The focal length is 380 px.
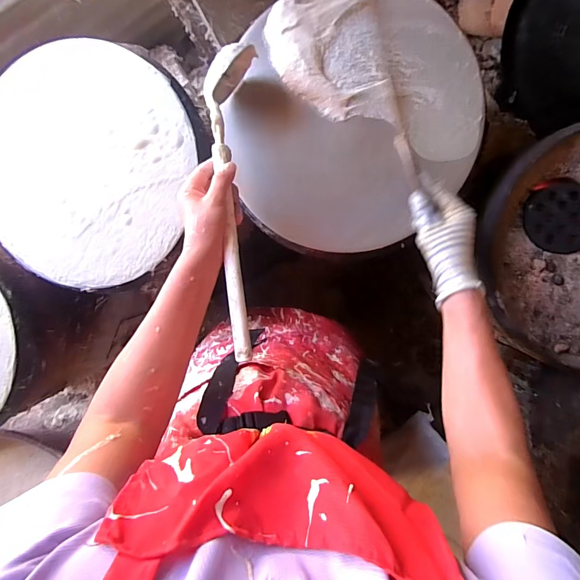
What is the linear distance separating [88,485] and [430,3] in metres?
0.663

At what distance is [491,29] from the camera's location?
779mm

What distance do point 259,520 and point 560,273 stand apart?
0.542 meters

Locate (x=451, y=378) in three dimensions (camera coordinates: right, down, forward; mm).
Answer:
(188, 103, 441)

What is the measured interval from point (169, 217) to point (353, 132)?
0.984 ft

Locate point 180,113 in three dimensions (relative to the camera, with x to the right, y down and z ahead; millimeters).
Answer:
(-163, -265, 568)

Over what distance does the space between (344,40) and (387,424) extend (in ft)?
3.022

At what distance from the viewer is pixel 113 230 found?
602 millimetres

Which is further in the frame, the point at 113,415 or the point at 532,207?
the point at 532,207

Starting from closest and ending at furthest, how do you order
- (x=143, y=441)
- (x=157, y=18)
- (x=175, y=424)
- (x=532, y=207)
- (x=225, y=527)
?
(x=225, y=527) → (x=143, y=441) → (x=175, y=424) → (x=532, y=207) → (x=157, y=18)

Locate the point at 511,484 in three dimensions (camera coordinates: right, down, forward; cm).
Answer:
(20.6, 18.2, 35.4)

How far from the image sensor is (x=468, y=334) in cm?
43.0

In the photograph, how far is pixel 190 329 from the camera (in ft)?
1.414

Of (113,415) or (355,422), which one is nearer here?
(113,415)

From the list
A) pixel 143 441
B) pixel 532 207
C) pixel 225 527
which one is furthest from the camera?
pixel 532 207

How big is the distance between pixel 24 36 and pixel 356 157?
111.2 cm

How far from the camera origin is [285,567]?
0.790 ft

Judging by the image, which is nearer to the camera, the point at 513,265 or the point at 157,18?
the point at 513,265

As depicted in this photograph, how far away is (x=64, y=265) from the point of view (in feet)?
2.050

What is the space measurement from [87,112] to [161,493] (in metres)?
0.574

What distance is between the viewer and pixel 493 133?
2.393ft

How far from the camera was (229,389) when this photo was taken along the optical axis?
0.477 meters

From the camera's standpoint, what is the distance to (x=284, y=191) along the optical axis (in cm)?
57.6
